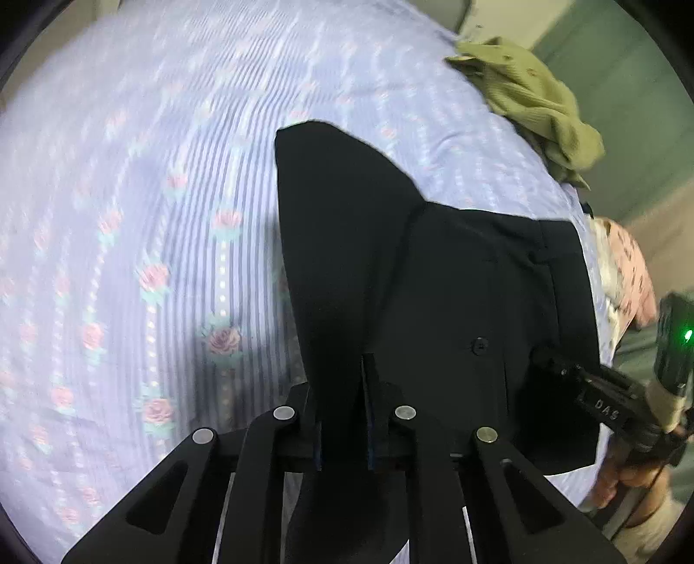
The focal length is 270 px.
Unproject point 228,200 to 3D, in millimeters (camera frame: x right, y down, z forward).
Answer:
(-89, -73, 184)

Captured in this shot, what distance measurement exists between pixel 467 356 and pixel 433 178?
0.189 meters

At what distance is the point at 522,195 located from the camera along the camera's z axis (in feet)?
1.078

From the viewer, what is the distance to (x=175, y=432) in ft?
0.450

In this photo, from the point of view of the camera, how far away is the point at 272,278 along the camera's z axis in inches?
7.20

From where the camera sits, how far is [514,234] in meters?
0.229

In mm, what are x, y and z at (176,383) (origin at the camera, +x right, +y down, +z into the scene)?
(-111, 59, 146)

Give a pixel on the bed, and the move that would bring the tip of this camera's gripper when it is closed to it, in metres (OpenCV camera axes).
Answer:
(129, 216), offset (-0.168, -0.097, 0.023)

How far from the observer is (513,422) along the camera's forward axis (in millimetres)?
186

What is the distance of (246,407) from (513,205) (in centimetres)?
39.6

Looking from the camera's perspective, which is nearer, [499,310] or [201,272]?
[201,272]

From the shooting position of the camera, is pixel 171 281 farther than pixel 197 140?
No

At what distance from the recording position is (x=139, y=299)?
148 millimetres

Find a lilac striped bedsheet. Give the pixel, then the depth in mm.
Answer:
(152, 195), 163 mm

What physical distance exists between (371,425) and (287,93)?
315 millimetres

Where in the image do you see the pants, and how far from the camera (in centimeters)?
(434, 282), 21.2 centimeters

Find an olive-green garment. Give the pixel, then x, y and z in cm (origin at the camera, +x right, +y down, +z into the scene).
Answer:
(533, 104), at (43.1, -43.3, 36.8)

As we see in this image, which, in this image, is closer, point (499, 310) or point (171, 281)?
point (171, 281)

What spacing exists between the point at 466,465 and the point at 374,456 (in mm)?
28

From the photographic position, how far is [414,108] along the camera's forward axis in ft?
0.962

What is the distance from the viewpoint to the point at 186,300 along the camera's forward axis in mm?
161
